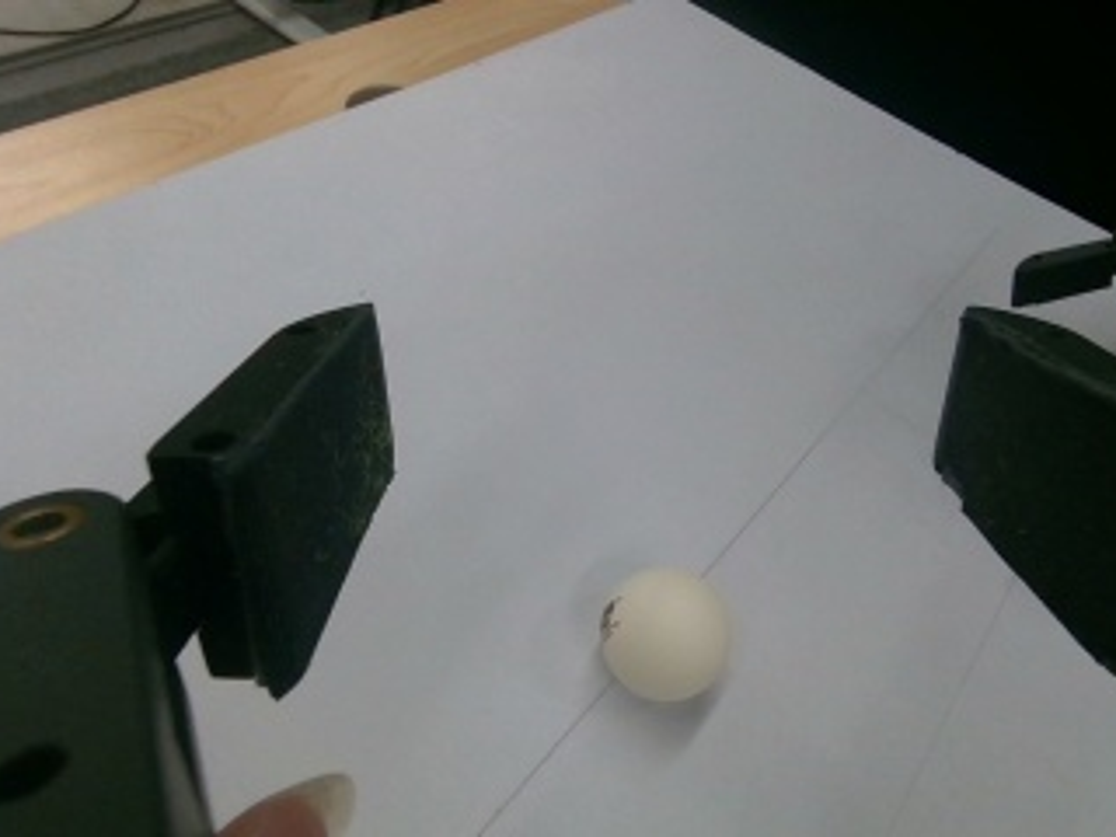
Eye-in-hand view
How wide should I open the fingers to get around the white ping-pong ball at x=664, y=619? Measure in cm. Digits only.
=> 3.6
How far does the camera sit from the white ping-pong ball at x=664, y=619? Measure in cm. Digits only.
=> 21.8
